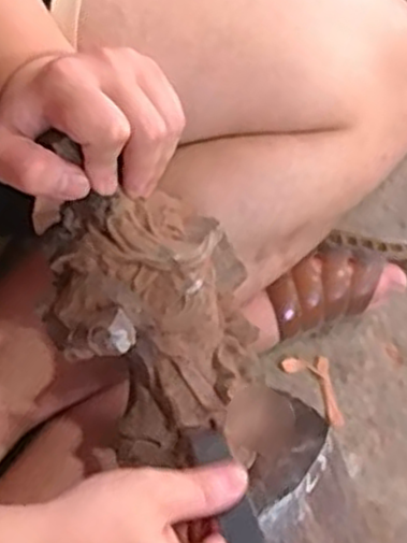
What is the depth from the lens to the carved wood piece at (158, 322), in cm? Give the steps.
Opposite edges: (154, 194), (154, 464)
True size across the line of sight ≈ 15.1 cm
Size in the image = 464 - 194 = 270 px
Focal length ≈ 790 px
Depth = focal length * true size / size in the image = 790 * 15.1 / 270 = 44.2 cm
